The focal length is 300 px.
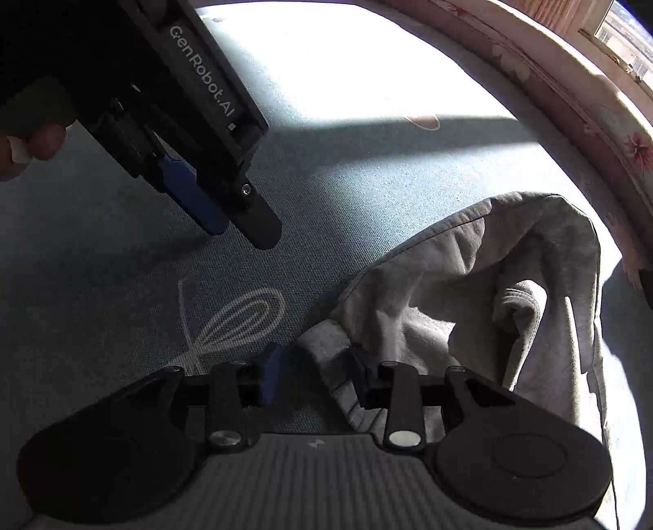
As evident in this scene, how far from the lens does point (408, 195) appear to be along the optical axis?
239 mm

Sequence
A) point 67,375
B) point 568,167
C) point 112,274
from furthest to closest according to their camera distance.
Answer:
point 568,167, point 112,274, point 67,375

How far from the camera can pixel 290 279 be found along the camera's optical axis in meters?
0.19

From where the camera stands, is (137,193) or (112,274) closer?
(112,274)

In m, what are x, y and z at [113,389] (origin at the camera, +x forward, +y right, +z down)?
(0.135, -0.116, 0.062)

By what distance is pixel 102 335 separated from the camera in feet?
0.48

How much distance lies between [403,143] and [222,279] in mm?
216

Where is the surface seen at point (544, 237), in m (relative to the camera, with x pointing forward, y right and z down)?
(0.194, 0.179, -0.033)

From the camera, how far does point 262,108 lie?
262 mm

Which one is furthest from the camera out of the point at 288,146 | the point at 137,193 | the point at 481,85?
the point at 481,85

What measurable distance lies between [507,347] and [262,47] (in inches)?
18.39

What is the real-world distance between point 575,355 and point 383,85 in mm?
368

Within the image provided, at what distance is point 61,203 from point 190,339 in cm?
17.2

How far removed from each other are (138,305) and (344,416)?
0.14m

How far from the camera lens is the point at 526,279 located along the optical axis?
7.61 inches

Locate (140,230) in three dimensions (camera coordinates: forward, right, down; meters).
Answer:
(0.182, -0.123, -0.034)

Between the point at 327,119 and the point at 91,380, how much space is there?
0.29 meters

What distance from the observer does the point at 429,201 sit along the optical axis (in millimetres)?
240

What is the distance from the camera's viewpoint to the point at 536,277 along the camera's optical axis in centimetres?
19.5

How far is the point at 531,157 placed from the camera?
33.6 cm

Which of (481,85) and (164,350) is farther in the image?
(481,85)

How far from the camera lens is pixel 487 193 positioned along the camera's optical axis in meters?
0.27

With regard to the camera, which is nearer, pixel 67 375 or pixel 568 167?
pixel 67 375
